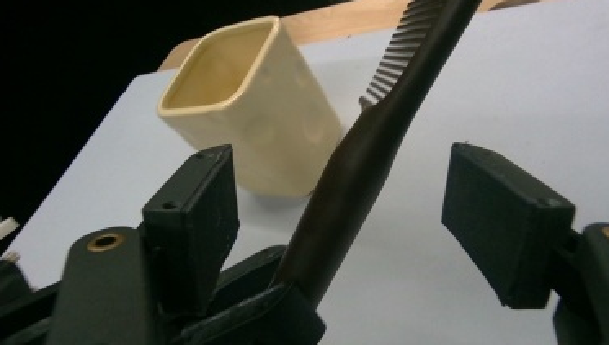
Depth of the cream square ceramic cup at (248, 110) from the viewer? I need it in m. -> ~0.208 m
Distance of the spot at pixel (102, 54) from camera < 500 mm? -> nope
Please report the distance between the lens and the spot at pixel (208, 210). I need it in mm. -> ~84 mm
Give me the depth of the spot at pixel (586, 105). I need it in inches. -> ~8.5 in
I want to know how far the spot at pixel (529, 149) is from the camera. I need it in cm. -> ~21.8 cm
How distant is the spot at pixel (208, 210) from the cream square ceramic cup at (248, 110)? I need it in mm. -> ~132 mm
